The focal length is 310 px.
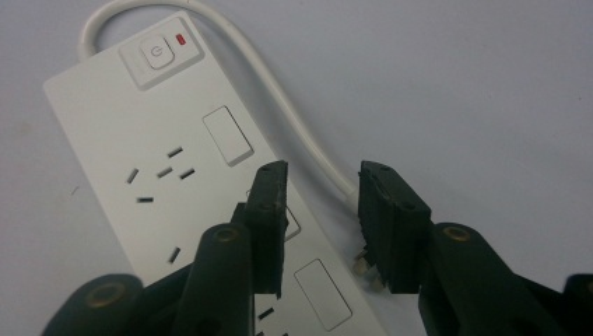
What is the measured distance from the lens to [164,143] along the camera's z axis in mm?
150

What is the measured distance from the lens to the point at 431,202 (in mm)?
171

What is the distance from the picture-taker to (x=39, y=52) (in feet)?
0.611

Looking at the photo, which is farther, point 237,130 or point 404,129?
point 404,129

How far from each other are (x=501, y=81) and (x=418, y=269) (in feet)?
0.535

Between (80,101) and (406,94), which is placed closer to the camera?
(80,101)

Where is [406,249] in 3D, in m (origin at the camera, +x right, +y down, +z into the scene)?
(0.028, 0.021, 0.078)

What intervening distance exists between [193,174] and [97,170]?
0.048m

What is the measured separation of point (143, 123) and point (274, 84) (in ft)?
0.229

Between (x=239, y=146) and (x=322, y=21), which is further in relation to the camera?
(x=322, y=21)

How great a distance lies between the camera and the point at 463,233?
0.073 metres

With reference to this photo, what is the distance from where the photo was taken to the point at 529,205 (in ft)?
0.563

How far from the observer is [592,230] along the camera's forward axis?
6.64 inches

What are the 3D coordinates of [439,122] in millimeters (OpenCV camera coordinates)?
(86, -27, 180)

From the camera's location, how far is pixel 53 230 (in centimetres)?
16.6

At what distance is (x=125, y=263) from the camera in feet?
0.536

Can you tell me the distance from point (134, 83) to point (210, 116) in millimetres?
45
